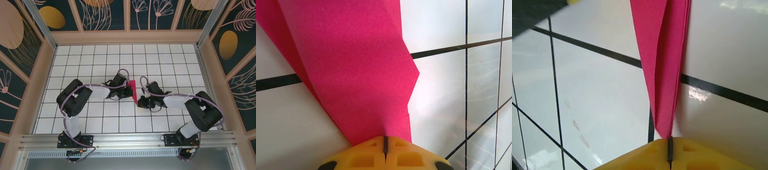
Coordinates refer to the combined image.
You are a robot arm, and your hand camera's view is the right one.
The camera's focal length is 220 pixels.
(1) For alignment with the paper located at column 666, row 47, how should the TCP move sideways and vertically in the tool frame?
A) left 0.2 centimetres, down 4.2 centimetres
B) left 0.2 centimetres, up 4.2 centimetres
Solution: B
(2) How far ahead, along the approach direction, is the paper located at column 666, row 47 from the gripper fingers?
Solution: 1.4 centimetres.
